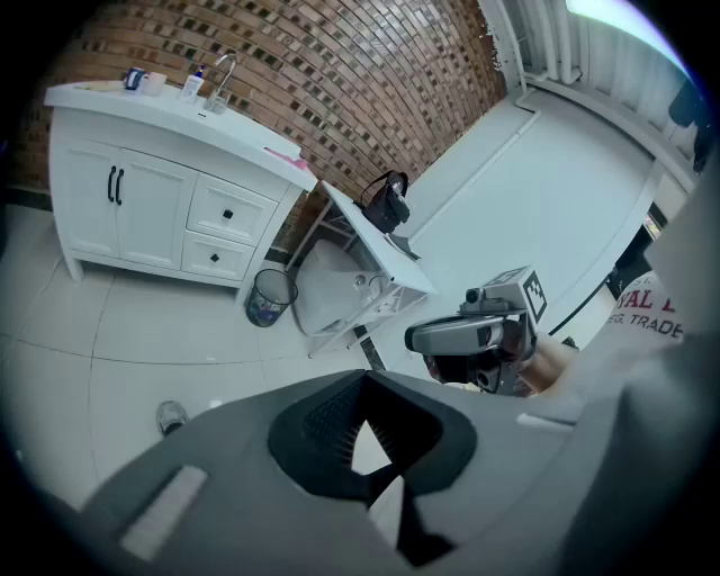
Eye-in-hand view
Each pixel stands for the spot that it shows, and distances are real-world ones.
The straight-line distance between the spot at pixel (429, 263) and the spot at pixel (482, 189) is 827 mm.
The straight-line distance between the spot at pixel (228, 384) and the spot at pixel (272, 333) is 390 mm.
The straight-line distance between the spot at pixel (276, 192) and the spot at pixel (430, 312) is 1262 mm.
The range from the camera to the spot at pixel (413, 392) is 73 mm.
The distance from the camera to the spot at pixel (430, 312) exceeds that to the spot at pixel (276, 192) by 706 mm.
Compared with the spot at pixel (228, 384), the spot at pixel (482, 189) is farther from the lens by 563 mm.
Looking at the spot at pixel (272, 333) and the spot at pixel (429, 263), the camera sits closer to the spot at pixel (272, 333).
